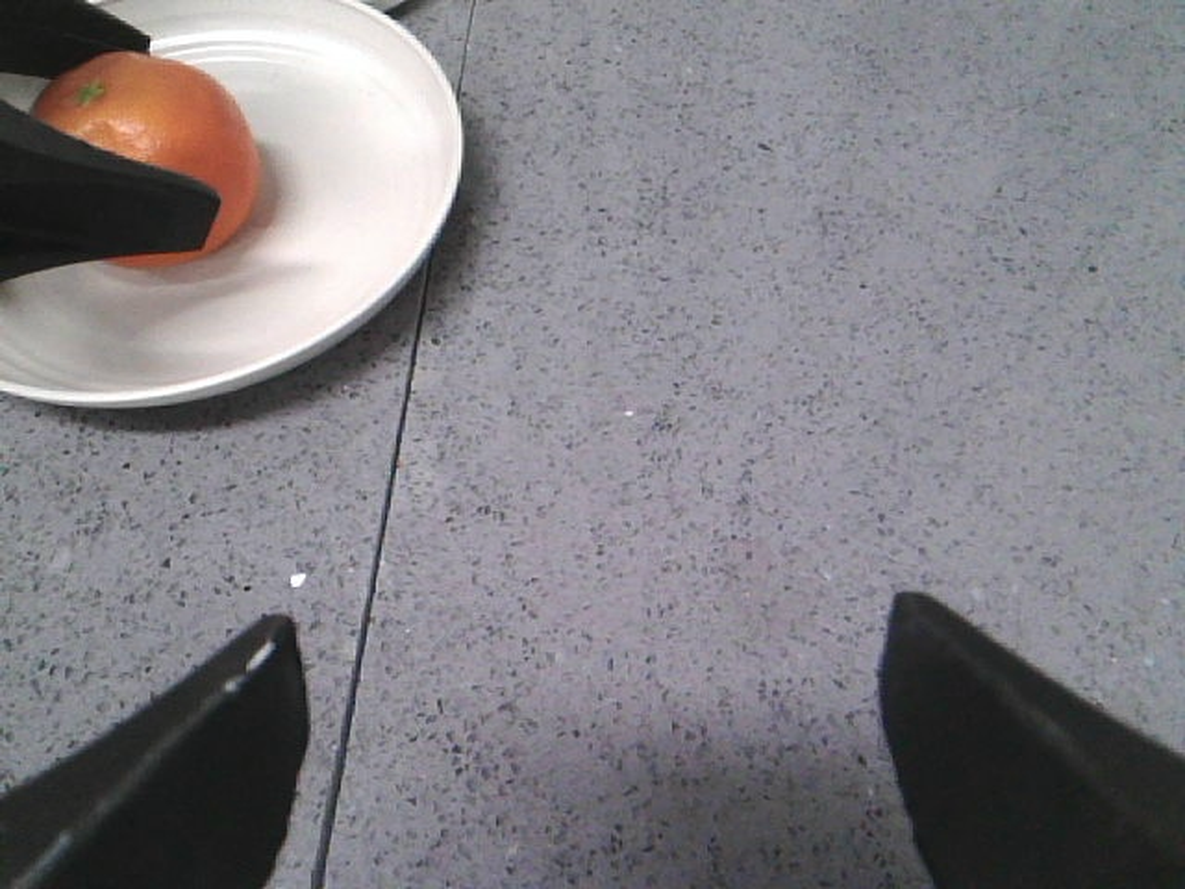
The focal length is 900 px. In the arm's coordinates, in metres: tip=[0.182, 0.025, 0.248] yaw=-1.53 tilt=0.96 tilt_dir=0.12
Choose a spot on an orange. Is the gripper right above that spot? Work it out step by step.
Orange: pixel (150, 110)
Where the gripper would land: (660, 843)
Gap right in the image ≈ -0.139 m
Gap up in the image ≈ 0.200 m
Image right, in the arm's axes = (cos(yaw), sin(yaw)) = (cos(-1.53), sin(-1.53)) = (0.041, -0.999)
Image up, in the arm's axes = (-sin(yaw), cos(yaw)) = (0.999, 0.041)
Move = gap right × image right + gap up × image up = -0.139 × (0.041, -0.999) + 0.200 × (0.999, 0.041) = (0.194, 0.147) m
New position = tip + move = (0.182, 0.025) + (0.194, 0.147) = (0.376, 0.172) m
Length of the move = √(0.194² + 0.147²) = 0.243 m
Lined up (within 0.02 m)? 0.243 ≥ 0.02, so no
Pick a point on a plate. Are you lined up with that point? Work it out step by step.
Plate: pixel (347, 102)
Where the gripper would land: (660, 843)
Gap right in the image ≈ -0.104 m
Gap up in the image ≈ 0.264 m
Image right, in the arm's axes = (cos(yaw), sin(yaw)) = (cos(-1.53), sin(-1.53)) = (0.041, -0.999)
Image up, in the arm's axes = (-sin(yaw), cos(yaw)) = (0.999, 0.041)
Move = gap right × image right + gap up × image up = -0.104 × (0.041, -0.999) + 0.264 × (0.999, 0.041) = (0.259, 0.115) m
New position = tip + move = (0.182, 0.025) + (0.259, 0.115) = (0.441, 0.140) m
Length of the move = √(0.259² + 0.115²) = 0.283 m
Lined up (within 0.02 m)? 0.283 ≥ 0.02, so no
